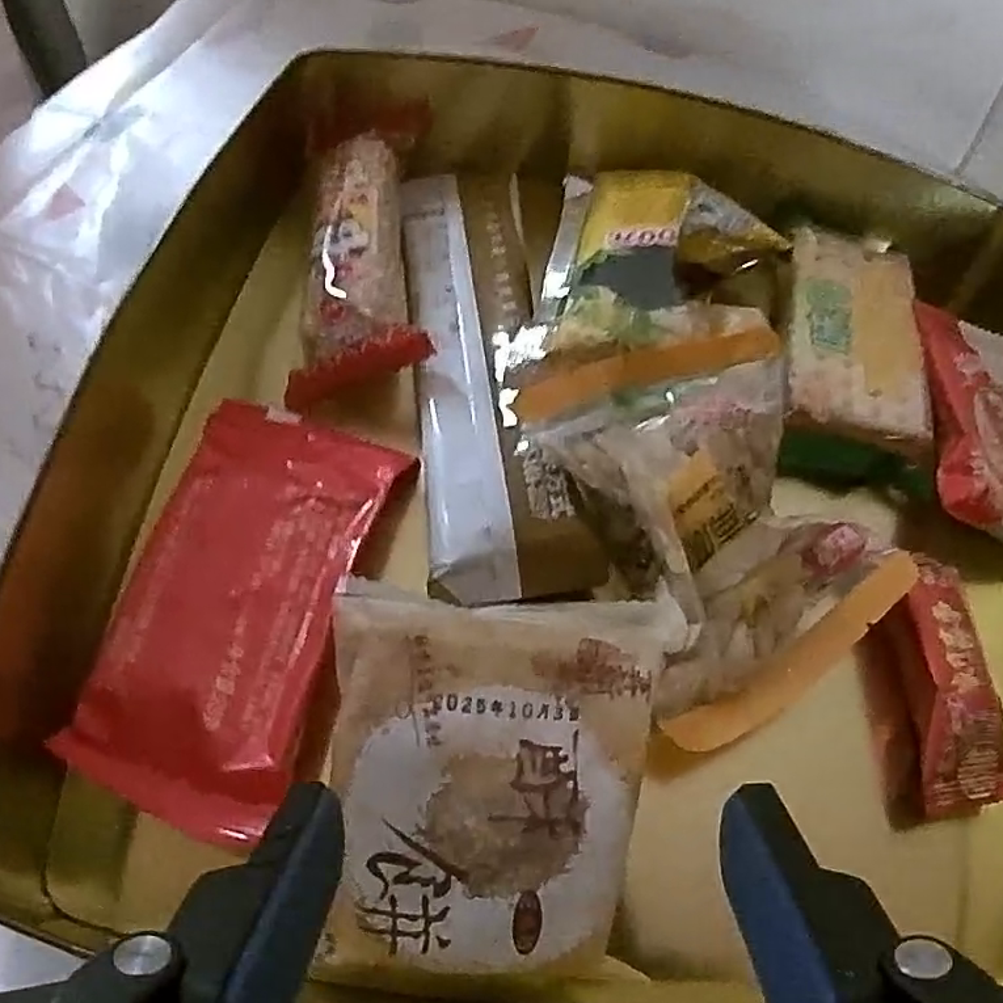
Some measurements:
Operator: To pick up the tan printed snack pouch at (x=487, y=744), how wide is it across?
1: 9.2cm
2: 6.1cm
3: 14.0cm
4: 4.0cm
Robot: 2: 6.1cm
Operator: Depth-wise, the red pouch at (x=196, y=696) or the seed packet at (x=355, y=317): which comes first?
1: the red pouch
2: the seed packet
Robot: 1: the red pouch
